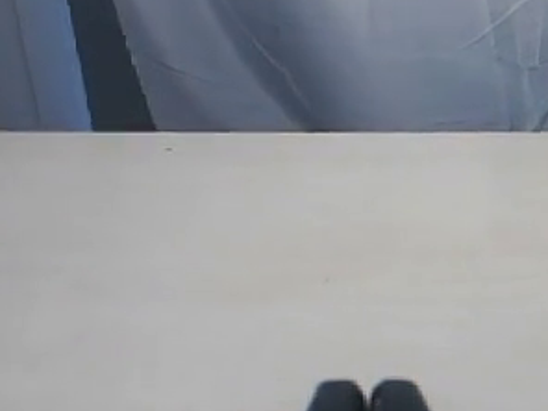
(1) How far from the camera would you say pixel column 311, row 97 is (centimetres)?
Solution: 92.0 centimetres
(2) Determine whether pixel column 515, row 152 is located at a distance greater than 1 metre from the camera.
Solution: no
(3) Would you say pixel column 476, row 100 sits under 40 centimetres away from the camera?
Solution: no
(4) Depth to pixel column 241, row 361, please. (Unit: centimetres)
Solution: 45.4 centimetres
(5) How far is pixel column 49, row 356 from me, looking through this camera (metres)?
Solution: 0.471 metres
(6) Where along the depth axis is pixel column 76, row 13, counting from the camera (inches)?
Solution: 37.6 inches
